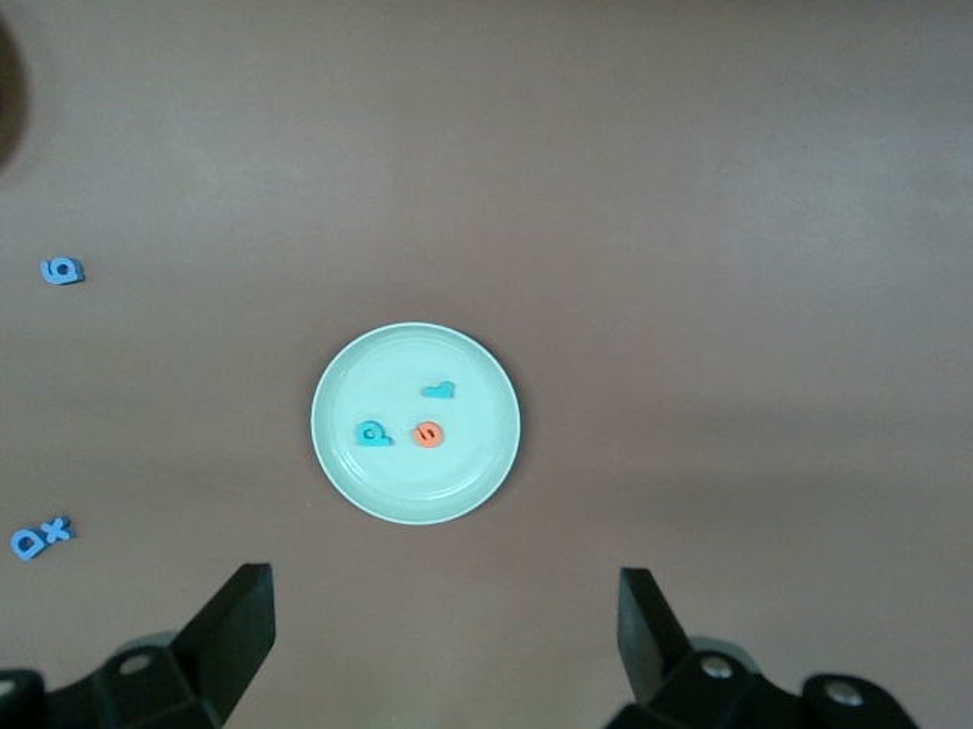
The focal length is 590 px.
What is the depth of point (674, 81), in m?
0.525
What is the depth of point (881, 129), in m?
0.528
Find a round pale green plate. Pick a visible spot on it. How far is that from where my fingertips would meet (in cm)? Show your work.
Where the fingertips would meet: at (451, 580), depth ≈ 16.4 cm
Round pale green plate: at (383, 380), depth ≈ 56.9 cm
Ahead = object depth − fingertip depth = 56.9 − 16.4 = 40.5 cm
Right of the fingertips ≈ -9.2 cm
Down from the fingertips ≈ -4.7 cm
Total distance = √(ahead² + right² + down²) = √(40.5² + (-9.2)² + (-4.7)²) = 41.8 cm
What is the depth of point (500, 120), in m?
0.533
